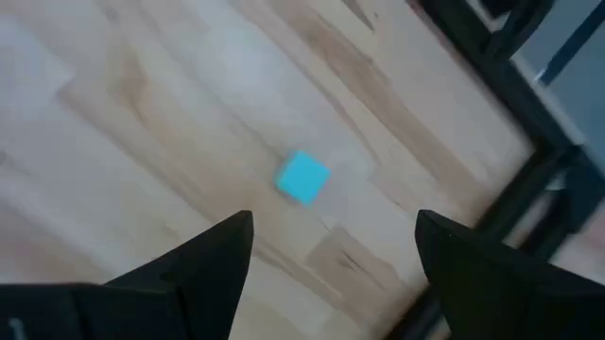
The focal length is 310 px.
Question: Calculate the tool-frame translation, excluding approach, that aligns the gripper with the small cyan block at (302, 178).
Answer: 1.4 cm to the left, then 2.6 cm down

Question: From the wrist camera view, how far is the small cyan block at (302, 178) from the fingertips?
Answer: About 11.4 cm

